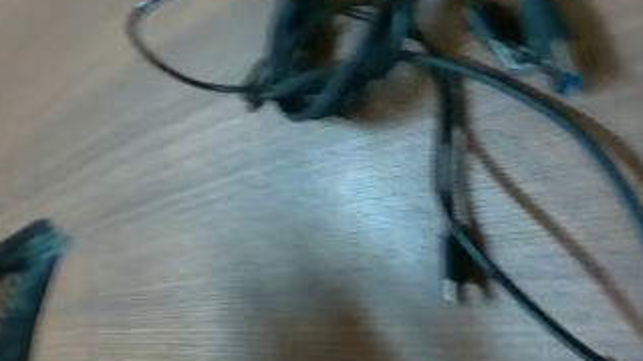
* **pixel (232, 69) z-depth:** 32.7cm.
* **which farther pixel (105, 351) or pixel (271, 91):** Pixel (105, 351).
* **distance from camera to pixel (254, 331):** 29.1cm.
